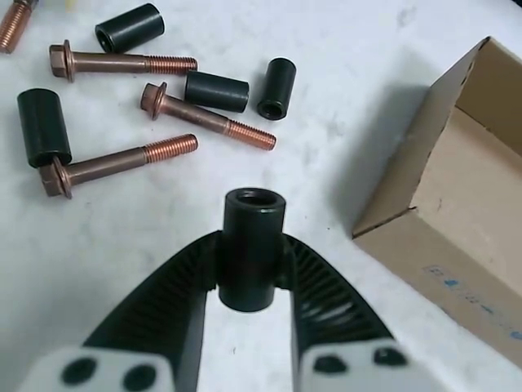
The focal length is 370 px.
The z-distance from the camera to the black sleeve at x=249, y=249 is 4.5 in.
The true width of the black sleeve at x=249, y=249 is 0.9 in.
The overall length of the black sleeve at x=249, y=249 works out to 1.7 in.
